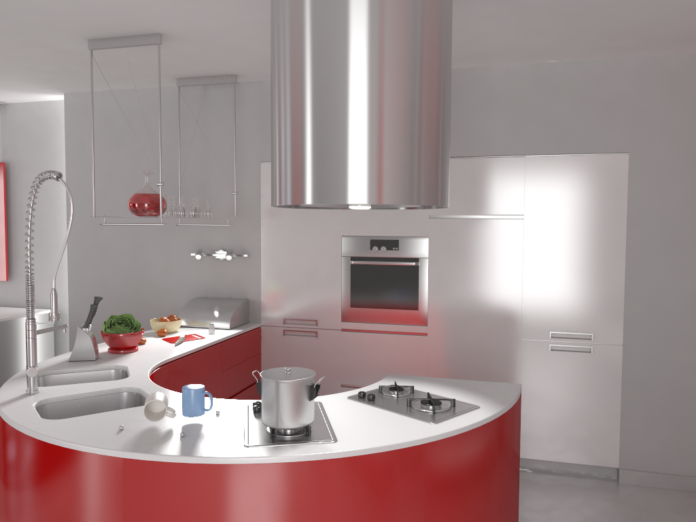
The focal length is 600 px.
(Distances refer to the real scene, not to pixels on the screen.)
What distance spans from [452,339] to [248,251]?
1563 mm

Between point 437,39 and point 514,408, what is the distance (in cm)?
146

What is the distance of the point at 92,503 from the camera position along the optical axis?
192cm

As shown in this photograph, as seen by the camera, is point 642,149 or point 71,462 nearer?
point 71,462

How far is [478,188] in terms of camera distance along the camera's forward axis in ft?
12.7

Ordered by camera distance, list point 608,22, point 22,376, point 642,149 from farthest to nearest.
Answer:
point 642,149
point 608,22
point 22,376

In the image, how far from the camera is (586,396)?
148 inches

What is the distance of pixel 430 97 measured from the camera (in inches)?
76.9

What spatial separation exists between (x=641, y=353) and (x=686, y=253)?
0.65m

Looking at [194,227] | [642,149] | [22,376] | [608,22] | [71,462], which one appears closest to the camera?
[71,462]

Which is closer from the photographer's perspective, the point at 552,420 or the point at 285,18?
the point at 285,18

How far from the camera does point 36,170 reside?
5.04 m

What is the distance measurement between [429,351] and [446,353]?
4.4 inches

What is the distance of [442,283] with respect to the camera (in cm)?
397

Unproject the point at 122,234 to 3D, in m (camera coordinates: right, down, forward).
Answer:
(-1.72, -0.21, 4.61)

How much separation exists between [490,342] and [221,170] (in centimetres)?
222

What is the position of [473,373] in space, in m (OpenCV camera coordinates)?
(0.82, 0.74, 3.95)

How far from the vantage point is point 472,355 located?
3948 millimetres

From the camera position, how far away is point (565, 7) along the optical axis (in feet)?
9.18

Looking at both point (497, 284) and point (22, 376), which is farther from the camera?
point (497, 284)

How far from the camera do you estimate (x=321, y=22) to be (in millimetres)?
1880

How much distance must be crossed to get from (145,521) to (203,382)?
170 centimetres

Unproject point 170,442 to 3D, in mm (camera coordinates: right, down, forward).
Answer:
(-572, 587, 1947)
